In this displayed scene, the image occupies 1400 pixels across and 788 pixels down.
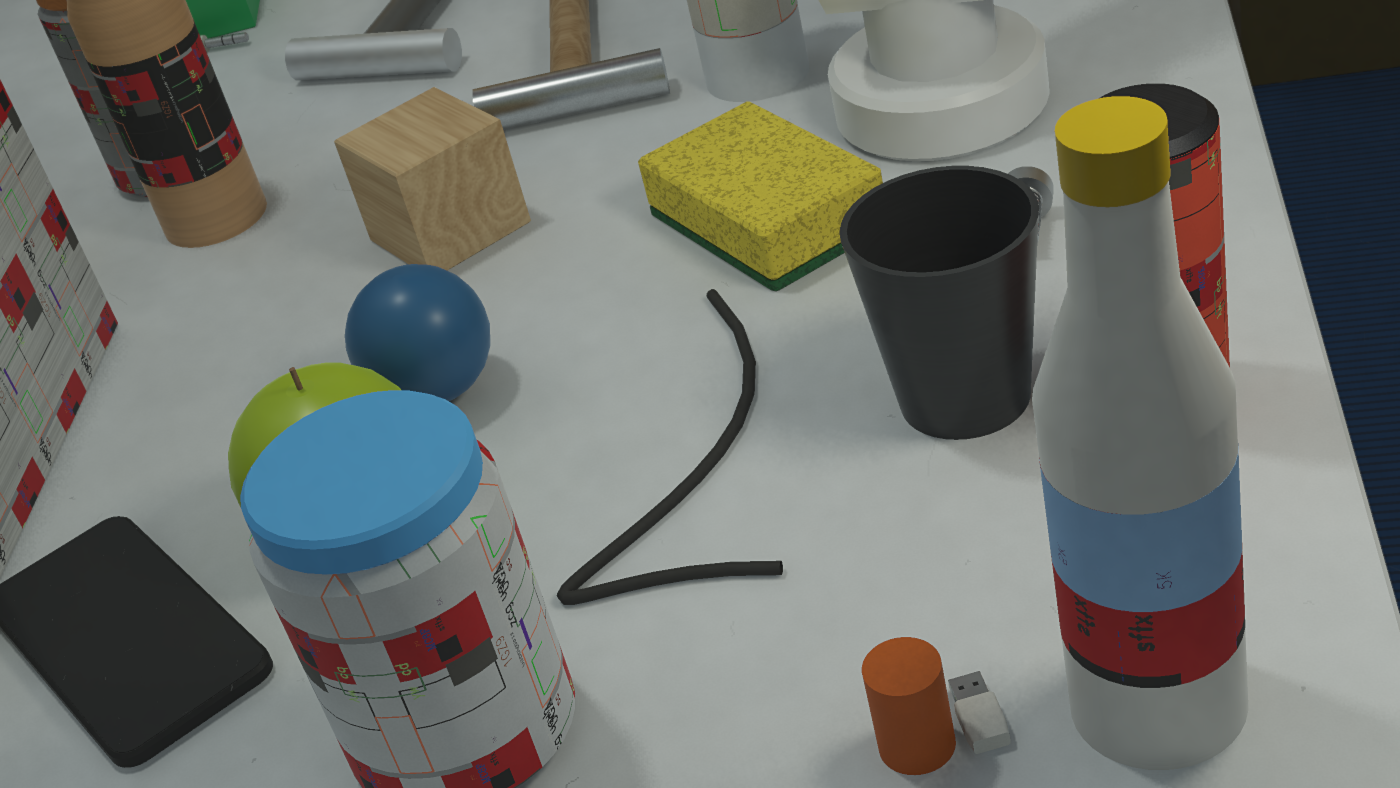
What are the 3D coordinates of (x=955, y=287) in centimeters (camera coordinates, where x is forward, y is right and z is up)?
(71.6, 9.8, 4.1)

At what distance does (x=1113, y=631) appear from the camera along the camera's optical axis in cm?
58.7

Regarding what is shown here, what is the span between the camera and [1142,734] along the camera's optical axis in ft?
2.008

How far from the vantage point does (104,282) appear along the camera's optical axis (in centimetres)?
103.2

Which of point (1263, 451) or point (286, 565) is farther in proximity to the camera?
point (1263, 451)

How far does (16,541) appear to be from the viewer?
2.802ft

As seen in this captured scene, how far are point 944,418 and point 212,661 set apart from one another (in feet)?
1.028

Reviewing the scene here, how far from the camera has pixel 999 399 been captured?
76.3cm

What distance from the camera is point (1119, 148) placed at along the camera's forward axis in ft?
1.628

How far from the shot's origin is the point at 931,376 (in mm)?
753

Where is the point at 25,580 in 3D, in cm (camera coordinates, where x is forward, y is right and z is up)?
(81.7, -29.6, -8.2)

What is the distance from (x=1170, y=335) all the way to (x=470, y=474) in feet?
0.752

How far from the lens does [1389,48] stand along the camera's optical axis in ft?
8.775

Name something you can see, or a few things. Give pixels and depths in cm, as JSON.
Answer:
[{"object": "jar", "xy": [409, 594], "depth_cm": 60.3}, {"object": "hammer", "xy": [379, 47], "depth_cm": 114.8}]

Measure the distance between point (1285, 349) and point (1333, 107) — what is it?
2019 millimetres

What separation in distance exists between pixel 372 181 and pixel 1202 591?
527 millimetres

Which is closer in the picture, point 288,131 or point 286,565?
point 286,565

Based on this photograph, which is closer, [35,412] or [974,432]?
[974,432]
